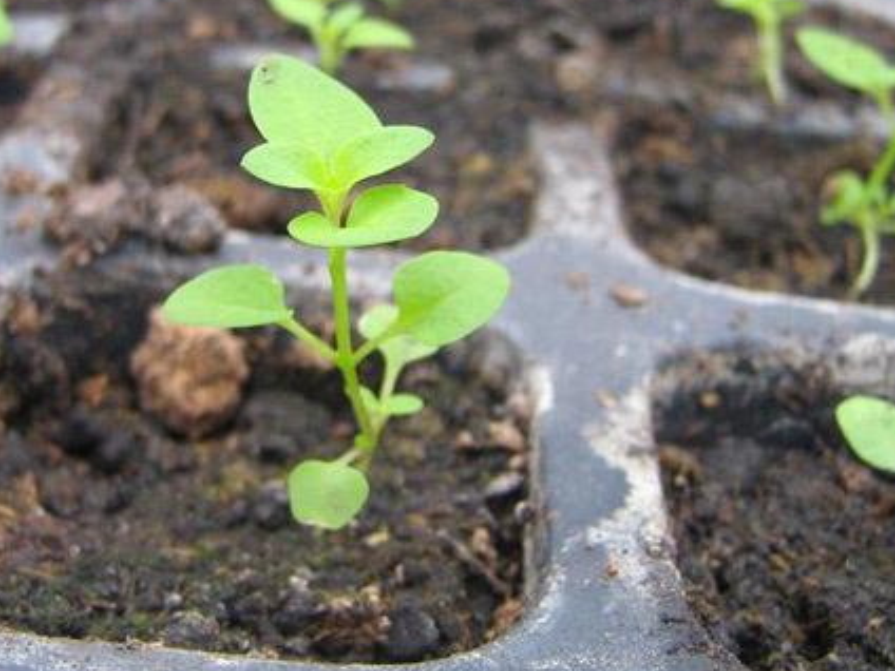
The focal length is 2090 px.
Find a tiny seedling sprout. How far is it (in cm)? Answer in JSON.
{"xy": [336, 226], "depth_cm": 14.3}
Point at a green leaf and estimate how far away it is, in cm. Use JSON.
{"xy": [370, 220], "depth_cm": 13.9}
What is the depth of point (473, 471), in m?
0.158
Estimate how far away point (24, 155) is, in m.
0.184
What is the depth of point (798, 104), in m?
0.208
